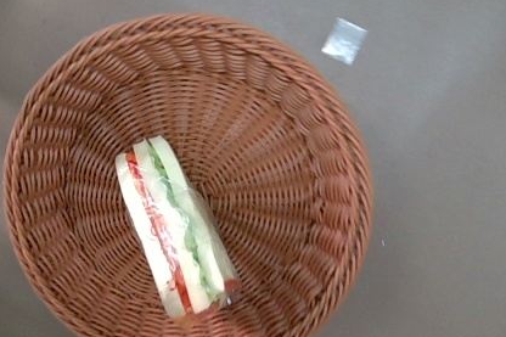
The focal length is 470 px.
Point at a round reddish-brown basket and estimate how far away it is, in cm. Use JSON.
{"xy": [268, 144], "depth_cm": 39.4}
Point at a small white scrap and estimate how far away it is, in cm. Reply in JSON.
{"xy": [346, 38], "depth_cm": 38.2}
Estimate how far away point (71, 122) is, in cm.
39.8
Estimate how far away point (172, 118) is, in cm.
39.7
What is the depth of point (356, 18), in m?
0.379
